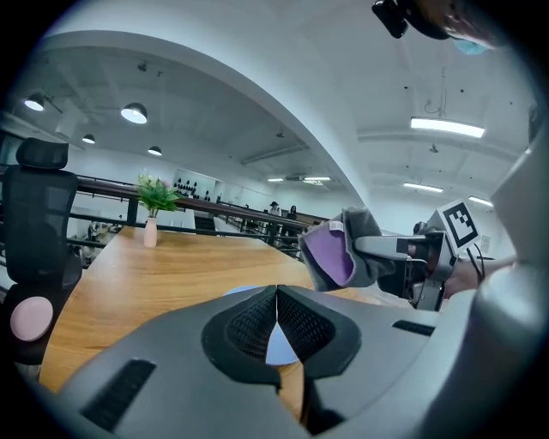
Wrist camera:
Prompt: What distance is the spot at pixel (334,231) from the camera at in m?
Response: 0.20

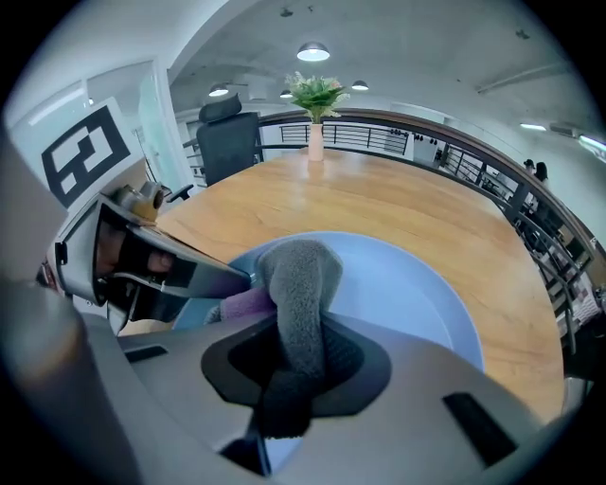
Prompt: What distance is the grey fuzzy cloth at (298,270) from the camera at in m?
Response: 0.10

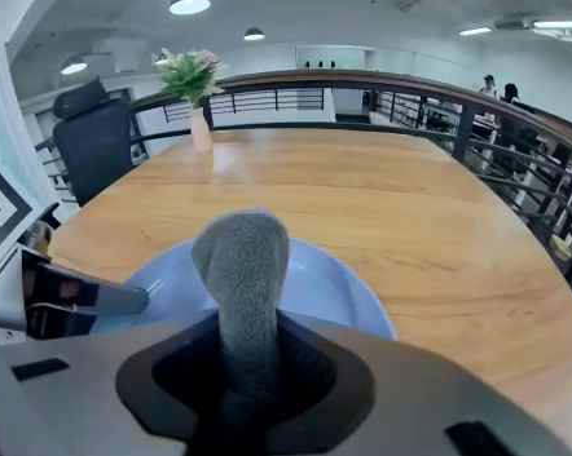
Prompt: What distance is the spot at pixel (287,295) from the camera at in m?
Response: 0.19

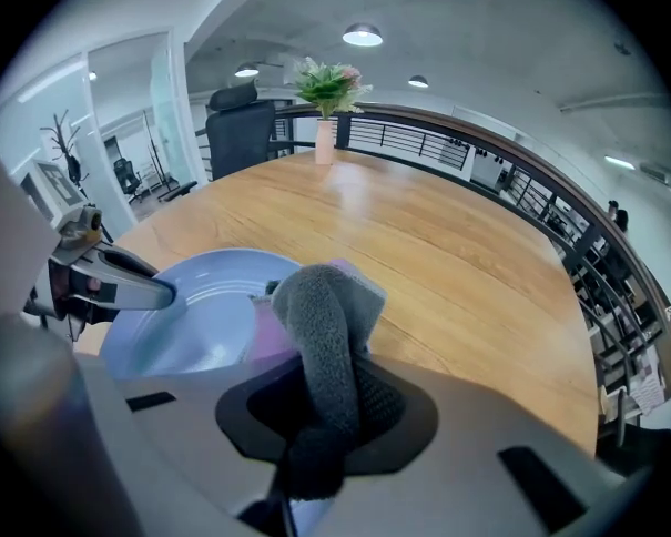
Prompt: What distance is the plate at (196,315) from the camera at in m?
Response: 0.13

